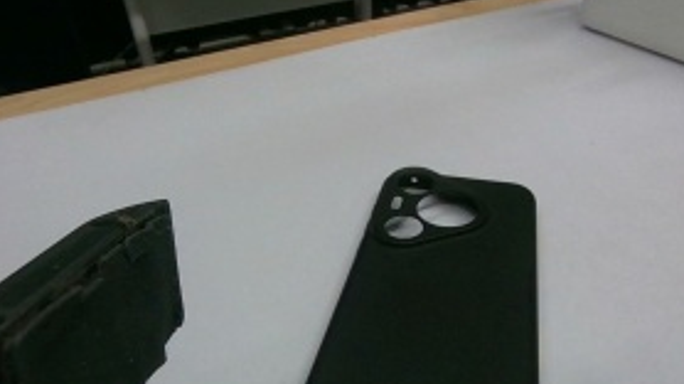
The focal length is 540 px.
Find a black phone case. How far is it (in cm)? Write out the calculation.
Pixel: (429, 328)
Edge pixels: (326, 333), (537, 333)
Size in pixels = 537 − 326 = 211 px
Actual size ≈ 7.8 cm
Distance = focal length × actual size ÷ size in pixels = 540 × 7.8 ÷ 211 = 20.0 cm
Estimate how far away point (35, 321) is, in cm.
5.9
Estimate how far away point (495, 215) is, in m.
0.253
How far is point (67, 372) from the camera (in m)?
0.063
